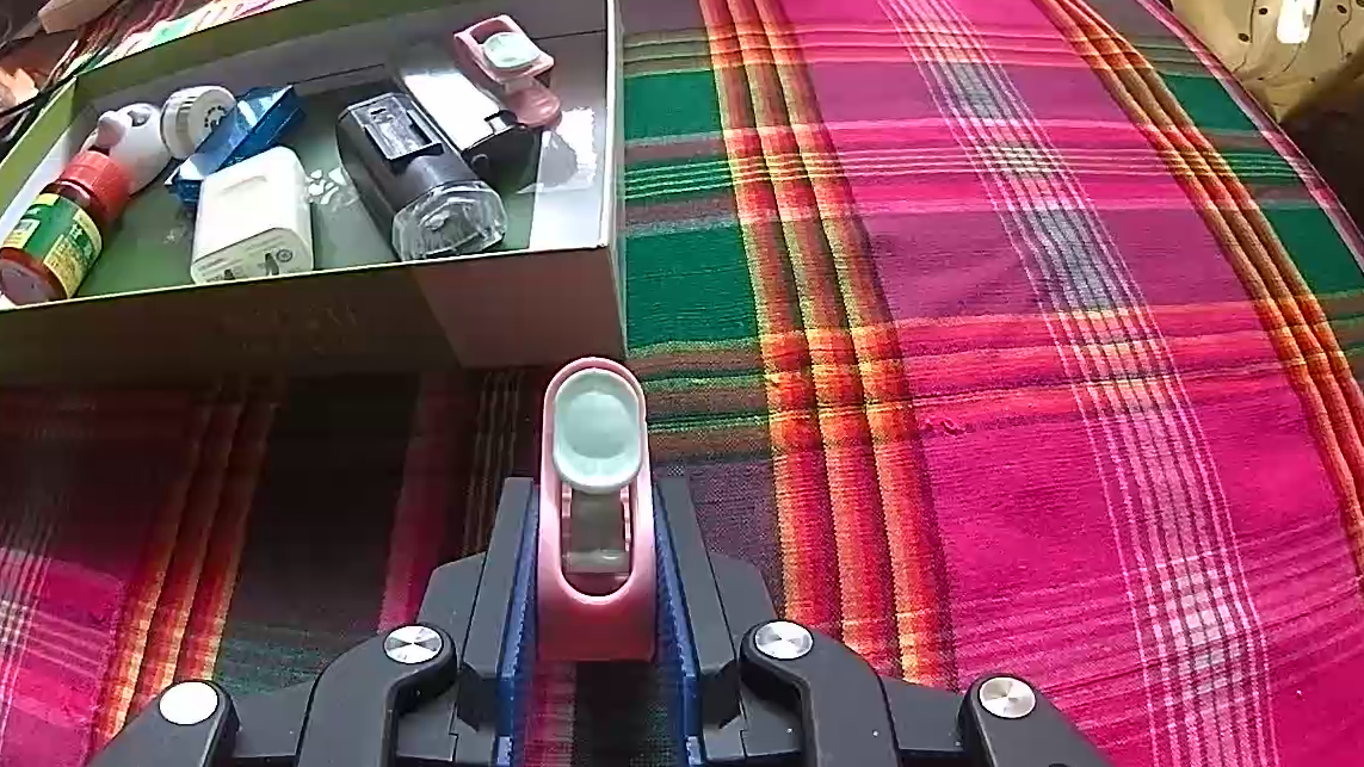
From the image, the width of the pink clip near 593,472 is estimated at 1.8 centimetres.
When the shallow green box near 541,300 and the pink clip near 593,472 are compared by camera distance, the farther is the shallow green box.
